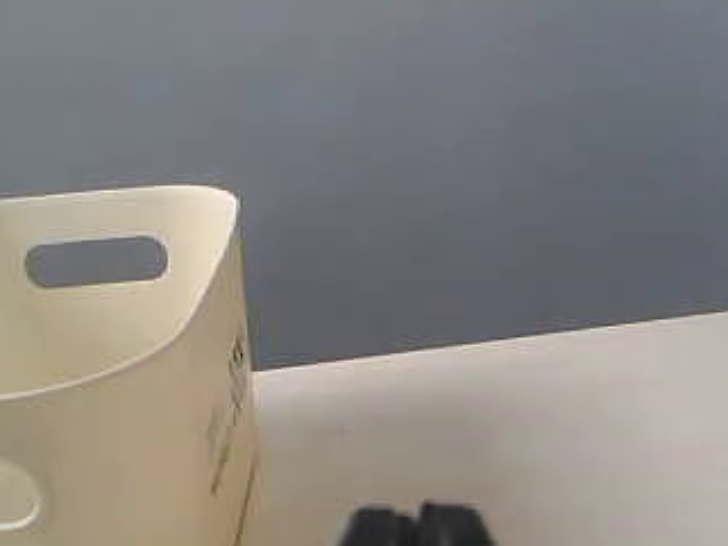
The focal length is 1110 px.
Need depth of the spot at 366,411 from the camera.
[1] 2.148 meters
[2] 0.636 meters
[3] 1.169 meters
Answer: [2] 0.636 meters
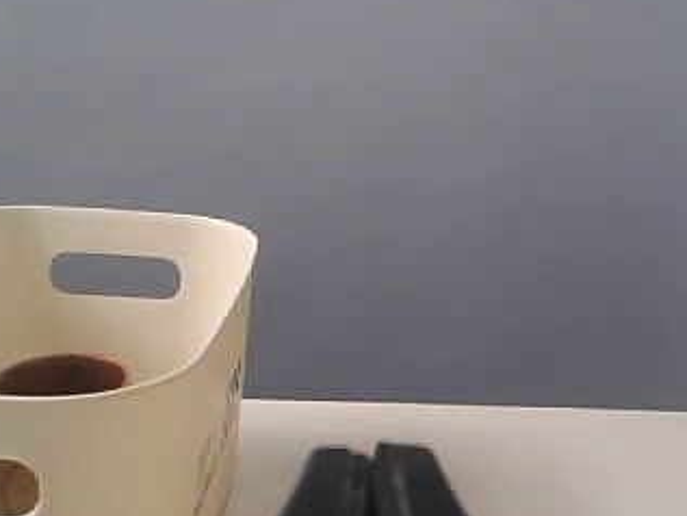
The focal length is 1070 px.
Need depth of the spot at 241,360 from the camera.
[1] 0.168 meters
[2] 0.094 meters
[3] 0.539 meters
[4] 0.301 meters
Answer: [3] 0.539 meters
